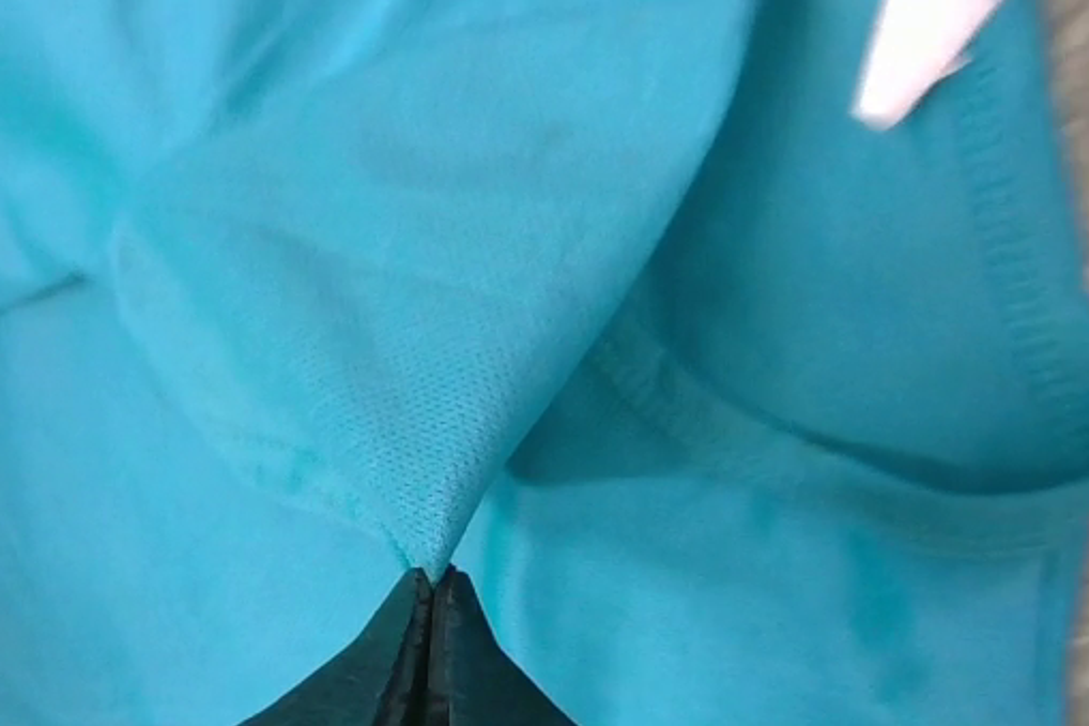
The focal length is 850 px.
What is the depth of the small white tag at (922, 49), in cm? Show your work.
Physical size ≈ 1.6 cm
Edges: (873, 35), (966, 62)
Size in pixels = √((966 - 873)² + (62 - 35)²) = 97 px
Distance from the camera = focal length · physical size / size in pixels = 850 · 1.6 / 97 = 14.0 cm
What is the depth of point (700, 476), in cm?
18.5
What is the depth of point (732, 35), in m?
0.154
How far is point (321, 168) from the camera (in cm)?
18.8
